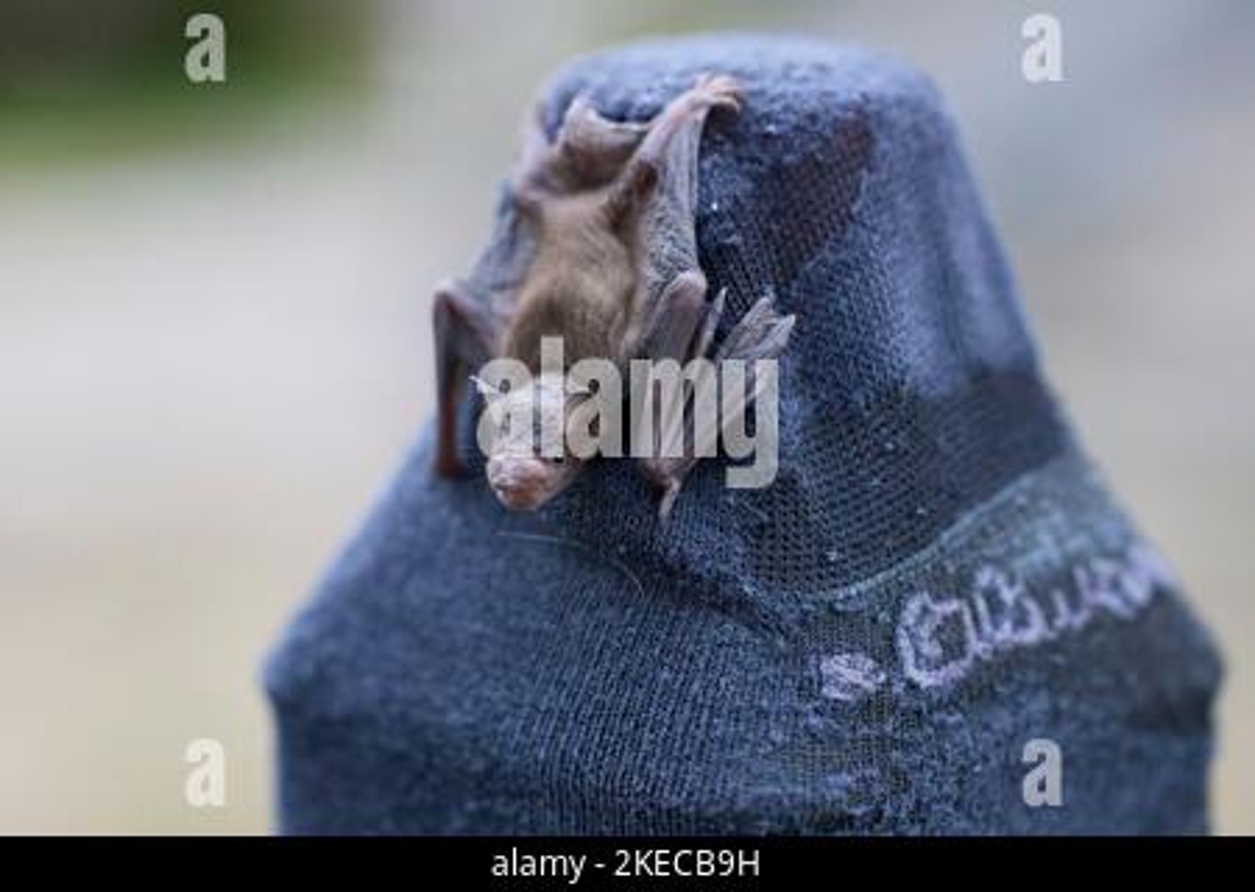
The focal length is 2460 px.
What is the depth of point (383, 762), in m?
0.277
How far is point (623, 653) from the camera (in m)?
0.255
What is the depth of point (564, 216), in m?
0.260
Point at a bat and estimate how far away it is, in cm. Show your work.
Location: (589, 282)
Endpoints: (495, 489), (701, 76)
Span in the image = √((701 − 495)² + (489 − 76)²) = 462 px
Actual span ≈ 4.8 cm
Distance from the camera = focal length × actual span ÷ span in the image = 2460 × 4.8 ÷ 462 = 25.6 cm
